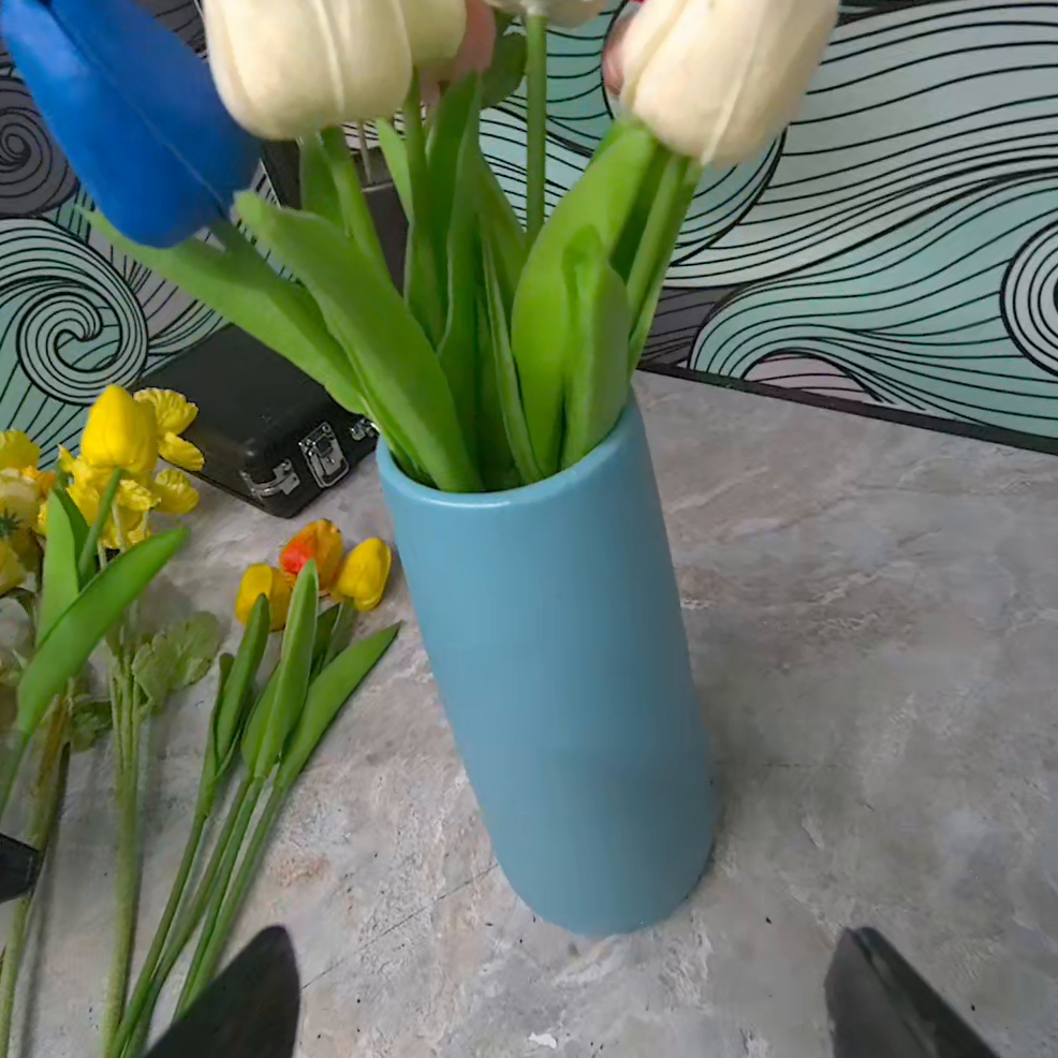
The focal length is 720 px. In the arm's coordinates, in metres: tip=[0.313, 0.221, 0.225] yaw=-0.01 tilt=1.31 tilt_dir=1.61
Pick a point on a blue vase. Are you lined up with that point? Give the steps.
Blue vase: pixel (552, 678)
Spot straight below the gripper: below the image
Gap right in the image ≈ -0.012 m
Gap up in the image ≈ 0.100 m
Image right, in the arm's axes = (cos(yaw), sin(yaw)) = (cos(-0.01), sin(-0.01)) = (1.000, -0.010)
Image up, in the arm's axes = (-sin(yaw), cos(yaw)) = (0.010, 1.000)
Move = gap right × image right + gap up × image up = -0.012 × (1.000, -0.010) + 0.100 × (0.010, 1.000) = (-0.011, 0.100) m
New position = tip + move = (0.313, 0.221) + (-0.011, 0.100) = (0.302, 0.321) m
Length of the move = √((-0.011)² + 0.100²) = 0.101 m
Lined up (within 0.02 m)? 0.101 ≥ 0.02, so no
